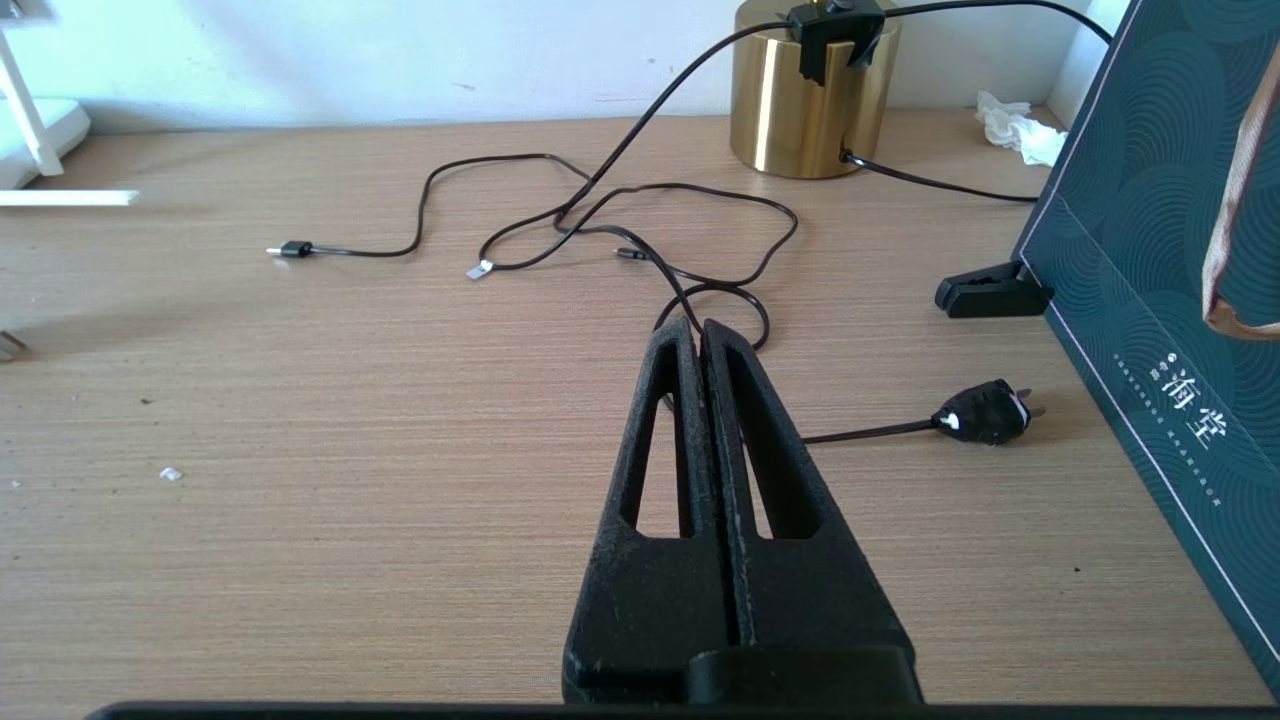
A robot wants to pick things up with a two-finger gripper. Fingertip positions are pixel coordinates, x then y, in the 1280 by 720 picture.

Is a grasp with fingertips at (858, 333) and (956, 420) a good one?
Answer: No

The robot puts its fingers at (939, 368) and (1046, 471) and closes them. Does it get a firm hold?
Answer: Yes

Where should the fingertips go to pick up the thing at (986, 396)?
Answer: [[950, 376], [1015, 466]]

